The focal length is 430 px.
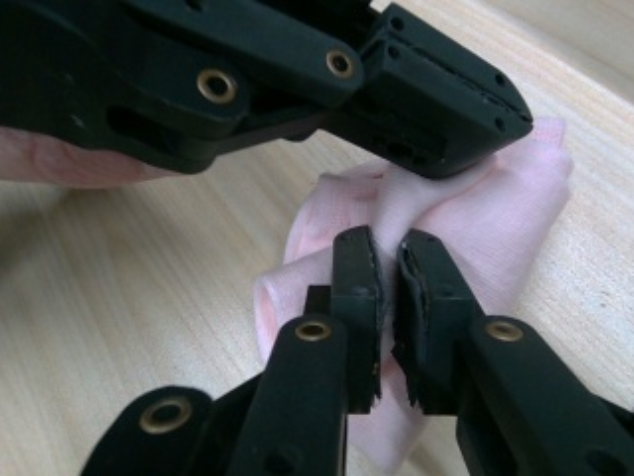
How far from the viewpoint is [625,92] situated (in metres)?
0.127

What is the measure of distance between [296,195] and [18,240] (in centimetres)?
10.8

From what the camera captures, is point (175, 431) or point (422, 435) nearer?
point (175, 431)

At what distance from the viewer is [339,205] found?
103 mm

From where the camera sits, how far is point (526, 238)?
0.089 m

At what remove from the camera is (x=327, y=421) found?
0.049 metres

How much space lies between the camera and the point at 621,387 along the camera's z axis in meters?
0.102

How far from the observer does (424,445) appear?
0.104 meters

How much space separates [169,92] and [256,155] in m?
0.099

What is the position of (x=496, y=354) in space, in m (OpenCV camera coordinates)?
(0.025, 0.016, 0.059)

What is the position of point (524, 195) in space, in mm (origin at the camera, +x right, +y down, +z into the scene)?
(45, -9, 90)

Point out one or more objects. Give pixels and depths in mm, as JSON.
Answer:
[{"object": "cloth", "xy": [504, 209], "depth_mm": 89}]

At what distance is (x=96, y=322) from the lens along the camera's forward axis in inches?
5.80

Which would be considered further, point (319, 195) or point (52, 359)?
point (52, 359)

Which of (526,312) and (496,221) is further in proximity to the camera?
(526,312)

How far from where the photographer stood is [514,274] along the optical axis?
9.0 centimetres

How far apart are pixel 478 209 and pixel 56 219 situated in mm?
153

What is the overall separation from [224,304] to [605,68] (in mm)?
143
